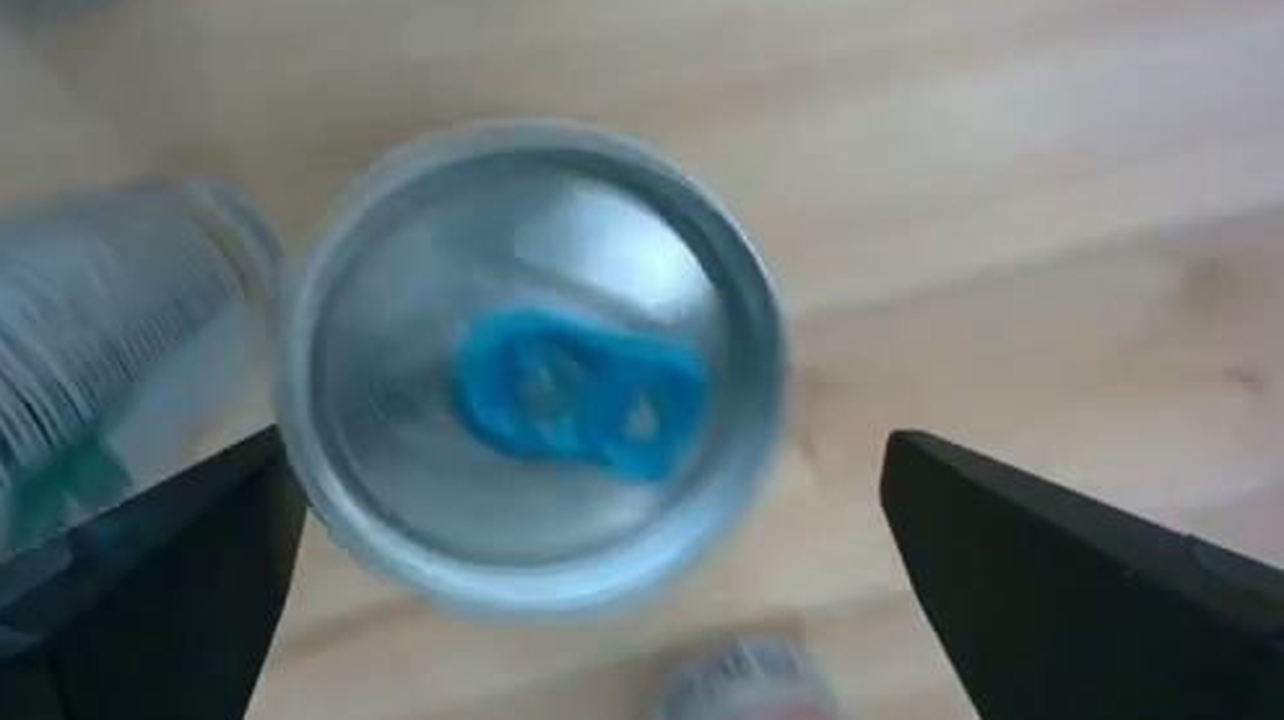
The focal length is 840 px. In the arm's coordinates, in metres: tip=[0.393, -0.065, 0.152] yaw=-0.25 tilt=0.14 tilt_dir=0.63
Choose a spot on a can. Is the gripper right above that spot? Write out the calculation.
Can: pixel (523, 230)
Spot straight below the gripper: (599, 463)
Offset right in the image ≈ -0.010 m
Offset up in the image ≈ 0.031 m
Image right, in the arm's axes = (cos(yaw), sin(yaw)) = (cos(-0.25), sin(-0.25)) = (0.969, -0.247)
Image up, in the arm's axes = (-sin(yaw), cos(yaw)) = (0.247, 0.969)
Move = offset right × image right + offset up × image up = -0.010 × (0.969, -0.247) + 0.031 × (0.247, 0.969) = (-0.002, 0.033) m
New position = tip + move = (0.393, -0.065) + (-0.002, 0.033) = (0.391, -0.032) m
Distance to move = √((-0.002)² + 0.033²) = 0.033 m
Lined up (within 0.02 m)? 0.033 ≥ 0.02, so no
